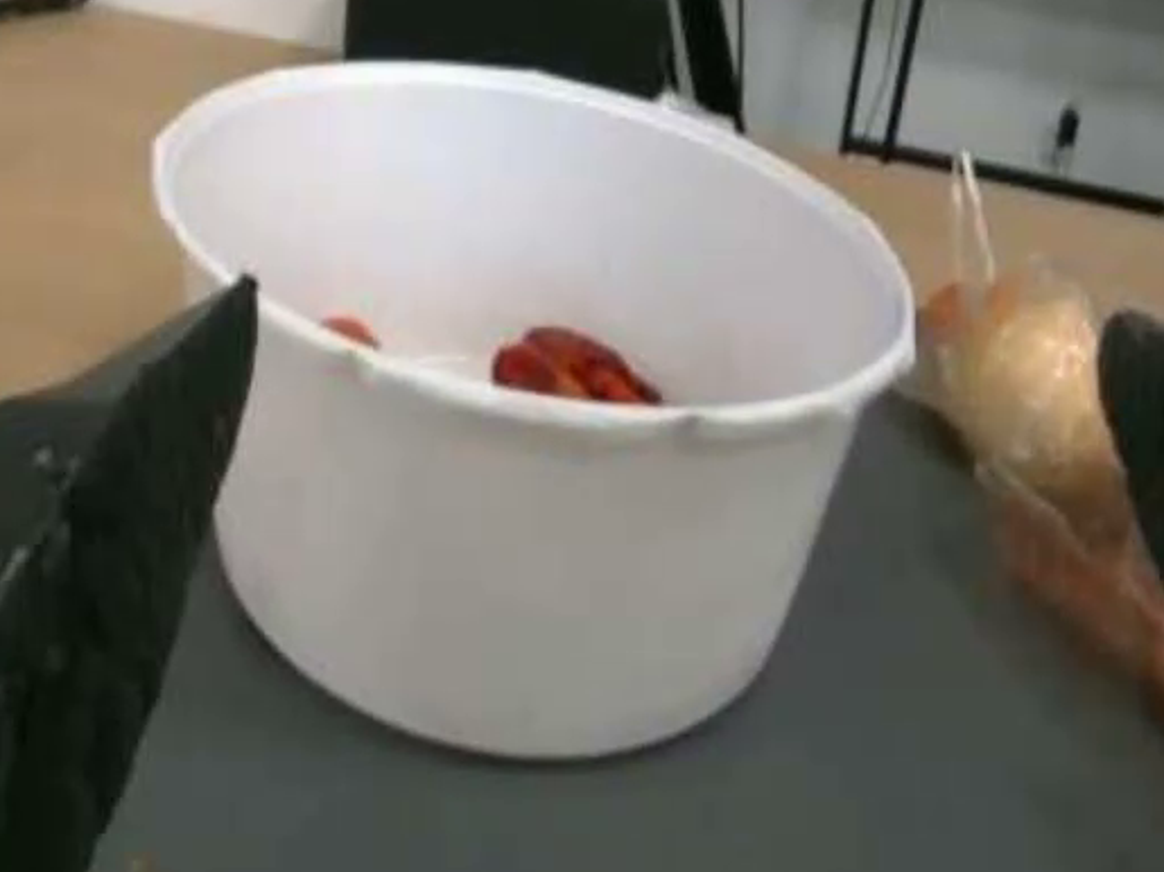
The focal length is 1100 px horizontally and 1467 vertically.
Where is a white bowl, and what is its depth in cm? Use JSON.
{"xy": [511, 574], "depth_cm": 26.0}
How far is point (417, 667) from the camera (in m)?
0.277
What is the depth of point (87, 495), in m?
0.089
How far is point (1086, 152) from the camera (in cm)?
318.9
